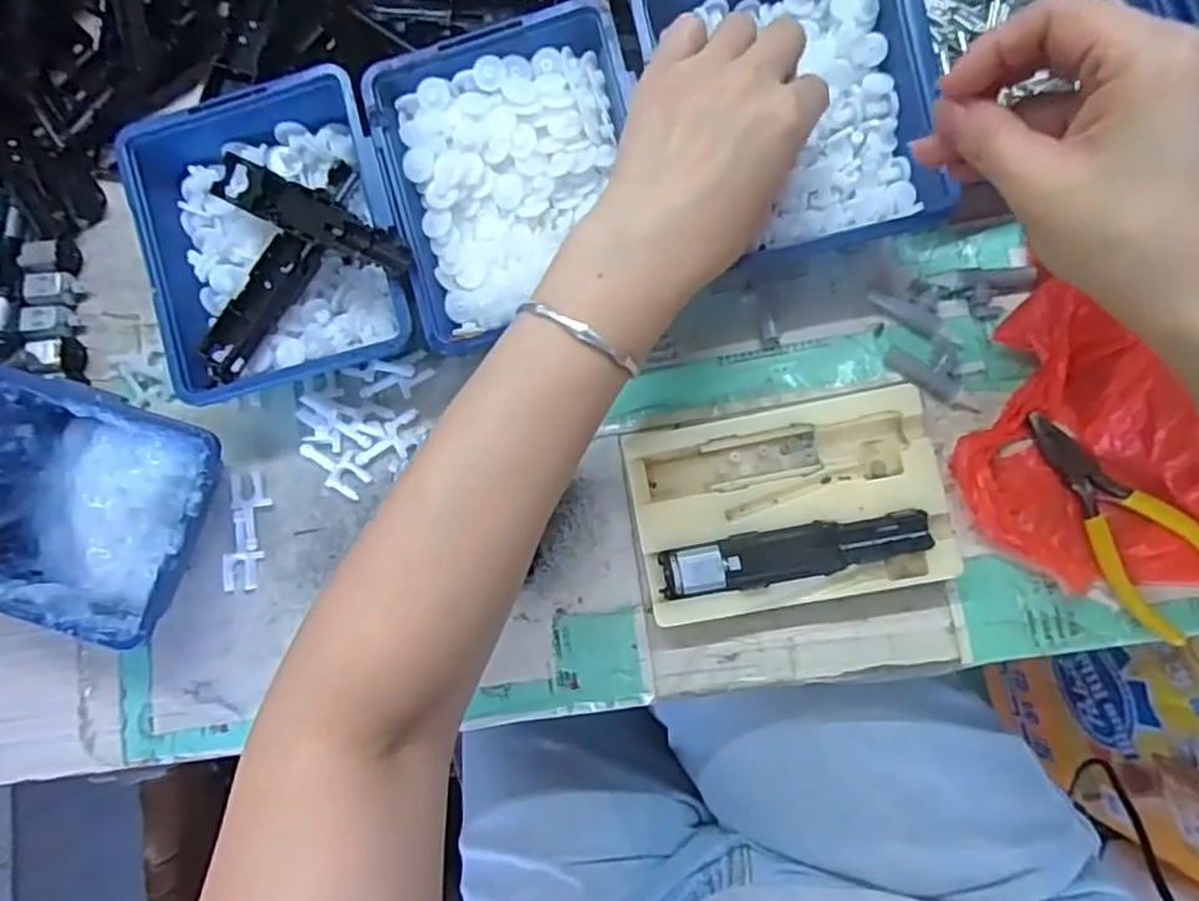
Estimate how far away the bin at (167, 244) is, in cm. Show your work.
Endpoints: (226, 97), (302, 377)
Physical span ≈ 14.7 cm
Span in the image = √((302 − 226)² + (377 − 97)²) = 290 px
Focal length ≈ 700 px
Distance = focal length × physical span / span in the image = 700 × 14.7 / 290 = 35.5 cm
